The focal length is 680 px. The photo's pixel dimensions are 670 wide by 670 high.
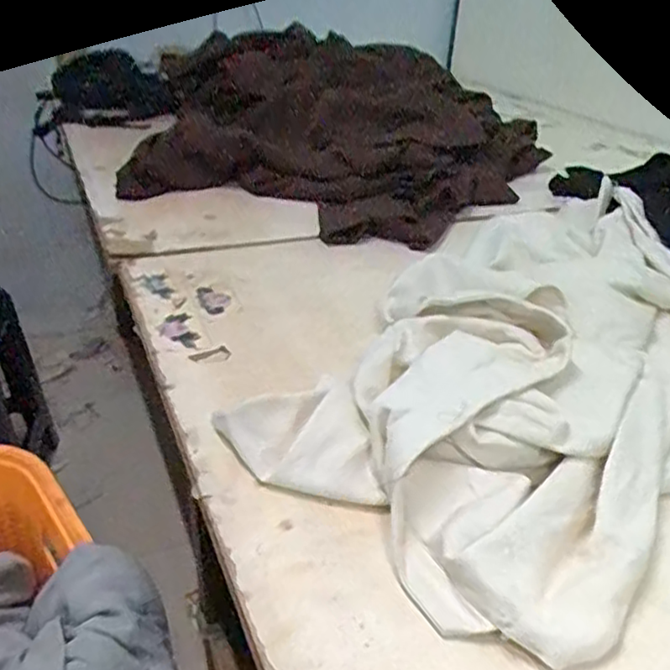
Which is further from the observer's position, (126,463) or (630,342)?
(126,463)

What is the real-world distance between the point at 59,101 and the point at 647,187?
3.531 ft

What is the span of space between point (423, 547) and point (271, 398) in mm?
163

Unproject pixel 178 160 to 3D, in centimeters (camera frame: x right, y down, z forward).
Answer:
(-24.6, -27.3, 106.1)

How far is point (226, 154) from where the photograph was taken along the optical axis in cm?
114.2

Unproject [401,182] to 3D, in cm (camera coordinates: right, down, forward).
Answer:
(9.6, -22.0, 97.7)

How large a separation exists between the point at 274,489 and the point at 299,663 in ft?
0.45

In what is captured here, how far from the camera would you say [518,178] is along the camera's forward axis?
109.3 centimetres

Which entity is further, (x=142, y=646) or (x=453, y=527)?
(x=142, y=646)

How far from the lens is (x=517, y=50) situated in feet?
5.85

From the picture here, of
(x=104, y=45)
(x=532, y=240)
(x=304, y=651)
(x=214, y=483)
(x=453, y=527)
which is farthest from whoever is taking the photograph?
(x=104, y=45)

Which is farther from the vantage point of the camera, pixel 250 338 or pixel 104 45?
pixel 104 45

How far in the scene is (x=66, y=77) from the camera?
52.53 inches

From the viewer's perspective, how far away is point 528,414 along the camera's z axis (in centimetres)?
48.6

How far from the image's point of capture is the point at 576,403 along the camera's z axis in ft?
1.67

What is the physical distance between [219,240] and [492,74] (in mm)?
1291

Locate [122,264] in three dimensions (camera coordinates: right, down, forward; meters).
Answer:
(-0.247, -0.081, 0.786)

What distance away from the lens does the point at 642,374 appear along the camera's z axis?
573 millimetres

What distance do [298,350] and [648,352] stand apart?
13.05 inches

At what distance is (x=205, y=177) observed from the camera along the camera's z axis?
113.0cm

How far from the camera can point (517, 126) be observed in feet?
4.41

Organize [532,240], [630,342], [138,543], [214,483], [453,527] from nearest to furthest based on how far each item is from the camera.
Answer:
1. [453,527]
2. [214,483]
3. [630,342]
4. [532,240]
5. [138,543]

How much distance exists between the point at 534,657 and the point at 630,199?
25.76 inches
